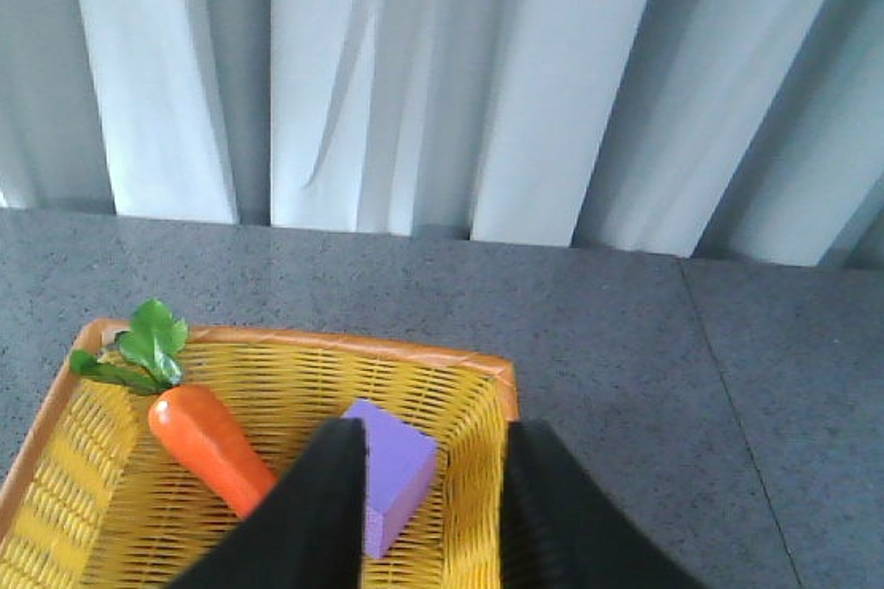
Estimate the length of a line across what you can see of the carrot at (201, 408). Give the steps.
Physical size ~ 12.8 cm
Opposite edges: (118, 336), (270, 469)
Size in pixels = sqrt((270 - 118)**2 + (469 - 336)**2) = 202 px
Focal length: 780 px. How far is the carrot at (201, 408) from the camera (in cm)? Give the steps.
Depth = focal length * physical size / size in pixels = 780 * 12.8 / 202 = 49.4 cm
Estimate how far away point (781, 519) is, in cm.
56.5
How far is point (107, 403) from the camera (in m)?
0.498
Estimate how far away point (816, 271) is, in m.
0.764
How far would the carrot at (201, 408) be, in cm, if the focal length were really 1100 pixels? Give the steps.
Depth = focal length * physical size / size in pixels = 1100 * 12.8 / 202 = 69.7 cm
